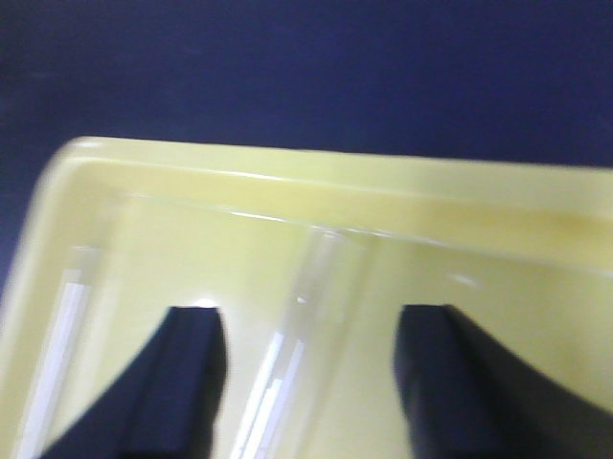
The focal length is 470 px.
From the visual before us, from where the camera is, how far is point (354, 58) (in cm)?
23.6

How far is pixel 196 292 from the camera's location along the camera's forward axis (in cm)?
25.2

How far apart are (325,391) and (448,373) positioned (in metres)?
0.127

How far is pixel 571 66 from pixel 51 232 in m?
0.269

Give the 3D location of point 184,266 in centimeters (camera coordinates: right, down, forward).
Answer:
(-6.8, 2.9, 26.1)

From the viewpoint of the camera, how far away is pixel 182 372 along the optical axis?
0.084 m

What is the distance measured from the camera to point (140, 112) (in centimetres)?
31.9

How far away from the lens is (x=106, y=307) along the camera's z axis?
27.9 cm

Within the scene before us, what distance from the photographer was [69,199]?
0.894 feet

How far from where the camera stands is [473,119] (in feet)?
0.642

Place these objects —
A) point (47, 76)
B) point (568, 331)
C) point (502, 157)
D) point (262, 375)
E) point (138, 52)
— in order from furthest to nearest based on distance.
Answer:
point (47, 76), point (138, 52), point (262, 375), point (502, 157), point (568, 331)

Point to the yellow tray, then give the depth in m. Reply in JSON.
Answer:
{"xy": [287, 177], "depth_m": 0.196}

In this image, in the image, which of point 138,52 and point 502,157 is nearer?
point 502,157

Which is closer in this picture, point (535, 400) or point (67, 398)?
point (535, 400)

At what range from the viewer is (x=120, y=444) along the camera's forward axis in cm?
6.7

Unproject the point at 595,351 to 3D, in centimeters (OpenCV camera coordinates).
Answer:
(9.3, 4.4, 15.3)

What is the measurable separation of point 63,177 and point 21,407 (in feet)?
0.427

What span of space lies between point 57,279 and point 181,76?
14.5 centimetres
